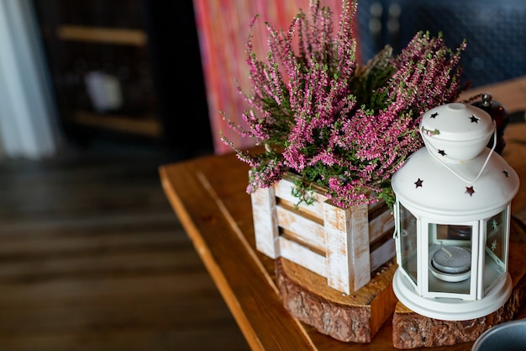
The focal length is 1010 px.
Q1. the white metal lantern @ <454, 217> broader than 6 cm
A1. Yes.

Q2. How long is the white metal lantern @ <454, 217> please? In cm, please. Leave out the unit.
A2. 20.1

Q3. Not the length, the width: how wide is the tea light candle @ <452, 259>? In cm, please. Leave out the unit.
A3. 3.7

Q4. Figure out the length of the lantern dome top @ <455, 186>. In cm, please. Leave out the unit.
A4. 11.4

